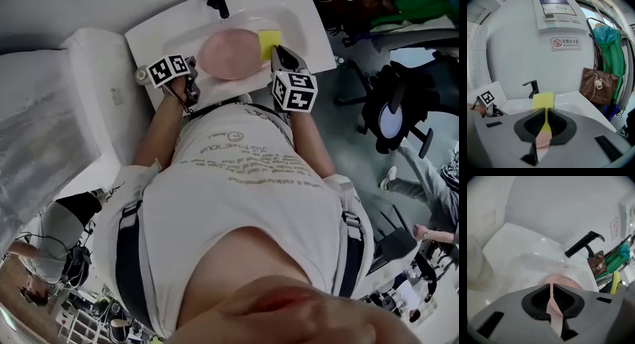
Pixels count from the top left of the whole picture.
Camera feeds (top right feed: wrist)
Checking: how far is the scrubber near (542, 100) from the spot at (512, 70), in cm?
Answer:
roughly 43.4 cm
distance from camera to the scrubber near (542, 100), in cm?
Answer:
12.2 cm.
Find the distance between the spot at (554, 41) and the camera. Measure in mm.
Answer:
About 324 mm from the camera.
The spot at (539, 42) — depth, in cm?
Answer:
It's about 31.9 cm away.
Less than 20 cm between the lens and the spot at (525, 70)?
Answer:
No.
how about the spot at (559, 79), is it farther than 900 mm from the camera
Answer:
No.
